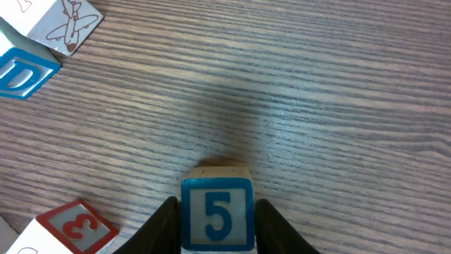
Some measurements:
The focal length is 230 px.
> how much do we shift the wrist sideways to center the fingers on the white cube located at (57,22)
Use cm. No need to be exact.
left 8
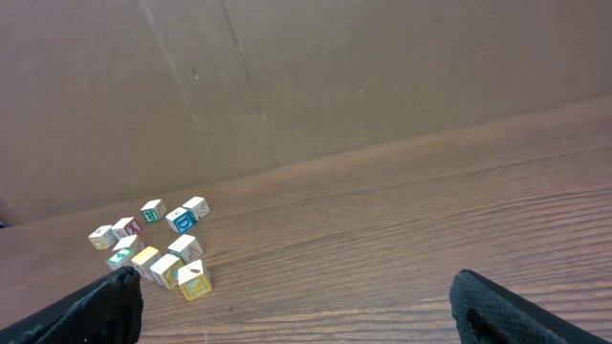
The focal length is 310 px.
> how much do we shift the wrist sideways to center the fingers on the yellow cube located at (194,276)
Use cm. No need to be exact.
left 13
